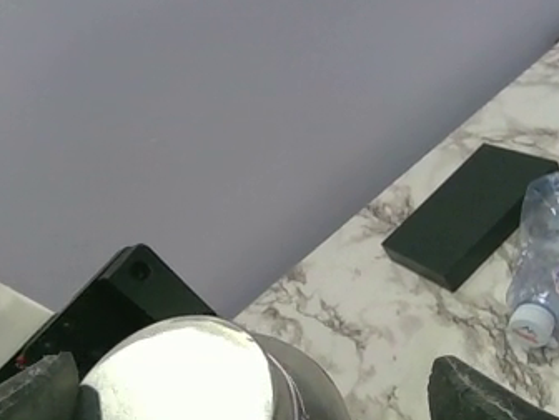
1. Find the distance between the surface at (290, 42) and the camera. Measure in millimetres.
Approx. 736 mm.
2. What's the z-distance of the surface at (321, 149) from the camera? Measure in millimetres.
Approx. 790 mm.
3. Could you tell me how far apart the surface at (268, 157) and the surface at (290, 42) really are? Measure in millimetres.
Approx. 128 mm.
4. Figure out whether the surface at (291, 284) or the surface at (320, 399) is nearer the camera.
The surface at (320, 399).
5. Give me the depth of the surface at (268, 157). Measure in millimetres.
Approx. 768 mm.
